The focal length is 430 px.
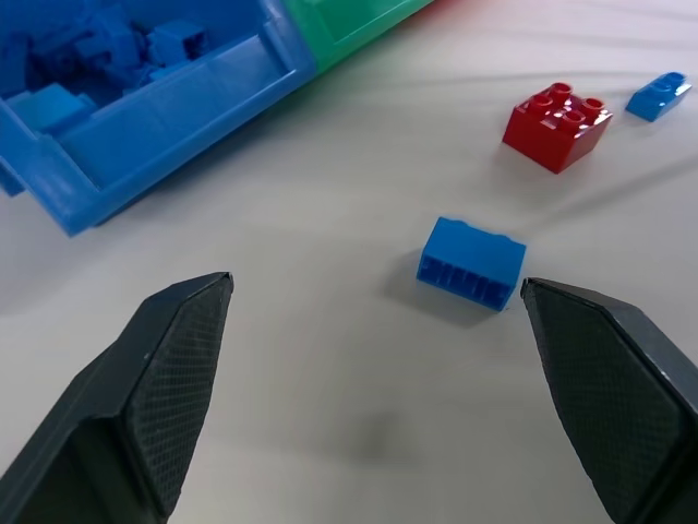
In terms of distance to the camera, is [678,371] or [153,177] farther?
[153,177]

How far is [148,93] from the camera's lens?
148 mm

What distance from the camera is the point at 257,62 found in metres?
0.173

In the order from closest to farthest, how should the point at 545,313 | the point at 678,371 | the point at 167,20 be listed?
the point at 678,371
the point at 545,313
the point at 167,20

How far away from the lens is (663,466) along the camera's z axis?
60 millimetres

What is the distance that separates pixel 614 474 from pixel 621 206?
5.90 inches

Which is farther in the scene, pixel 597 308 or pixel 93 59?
pixel 93 59

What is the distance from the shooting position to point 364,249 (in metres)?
0.167

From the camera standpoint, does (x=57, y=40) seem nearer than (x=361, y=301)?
No

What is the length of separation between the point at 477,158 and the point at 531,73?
8.7 cm

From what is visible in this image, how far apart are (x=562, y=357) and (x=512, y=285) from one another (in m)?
0.055

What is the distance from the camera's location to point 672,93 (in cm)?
21.8

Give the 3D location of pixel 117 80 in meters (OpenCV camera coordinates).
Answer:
(-0.118, -0.095, 0.218)

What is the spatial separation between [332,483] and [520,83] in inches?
8.94

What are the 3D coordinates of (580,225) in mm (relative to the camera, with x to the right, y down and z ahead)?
(97, -16, 177)

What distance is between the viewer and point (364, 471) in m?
0.115

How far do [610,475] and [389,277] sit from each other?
0.098 m

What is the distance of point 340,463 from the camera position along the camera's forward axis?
115mm

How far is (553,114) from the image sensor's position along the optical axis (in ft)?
0.635

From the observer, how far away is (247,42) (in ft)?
0.558

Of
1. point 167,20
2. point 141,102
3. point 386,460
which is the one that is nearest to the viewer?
point 386,460

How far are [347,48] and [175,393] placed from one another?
188mm

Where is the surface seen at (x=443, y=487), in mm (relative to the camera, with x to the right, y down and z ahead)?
(25, 57, 109)
